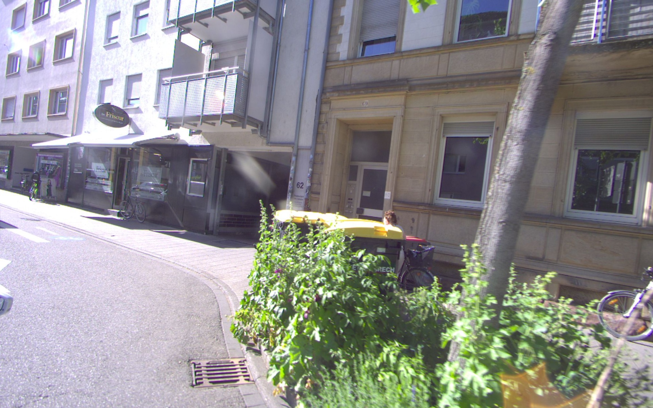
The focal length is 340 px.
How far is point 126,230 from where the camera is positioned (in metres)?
10.4

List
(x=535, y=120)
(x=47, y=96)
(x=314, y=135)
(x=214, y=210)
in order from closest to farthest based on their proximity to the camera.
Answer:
(x=535, y=120)
(x=314, y=135)
(x=214, y=210)
(x=47, y=96)

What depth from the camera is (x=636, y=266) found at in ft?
17.3

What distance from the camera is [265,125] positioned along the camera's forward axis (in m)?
9.34

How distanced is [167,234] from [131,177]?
14.7 ft

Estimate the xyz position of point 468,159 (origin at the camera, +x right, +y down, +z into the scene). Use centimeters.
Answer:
(514, -189, 1225)

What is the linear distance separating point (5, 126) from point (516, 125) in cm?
2915

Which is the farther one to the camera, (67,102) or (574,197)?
(67,102)

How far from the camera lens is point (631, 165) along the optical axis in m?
8.35

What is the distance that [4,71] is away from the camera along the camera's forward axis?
21.8 metres

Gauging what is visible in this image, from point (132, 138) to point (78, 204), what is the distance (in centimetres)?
629

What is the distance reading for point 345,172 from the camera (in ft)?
28.9

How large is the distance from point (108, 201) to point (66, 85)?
7.54m

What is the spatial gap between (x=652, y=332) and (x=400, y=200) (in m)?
4.43

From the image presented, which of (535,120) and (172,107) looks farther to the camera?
(172,107)

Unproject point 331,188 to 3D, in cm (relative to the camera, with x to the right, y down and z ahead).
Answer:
(7, -60, 835)

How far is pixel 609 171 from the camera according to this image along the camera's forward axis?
1014 cm

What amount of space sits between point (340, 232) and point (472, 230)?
3.97 meters

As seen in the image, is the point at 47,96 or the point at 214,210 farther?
the point at 47,96

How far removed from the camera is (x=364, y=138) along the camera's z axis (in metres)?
8.73

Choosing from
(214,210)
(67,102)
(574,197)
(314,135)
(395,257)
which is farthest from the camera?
(67,102)

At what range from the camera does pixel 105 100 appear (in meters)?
14.7

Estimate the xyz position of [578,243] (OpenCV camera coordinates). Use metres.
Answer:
(4.23, 0.50, 5.68)
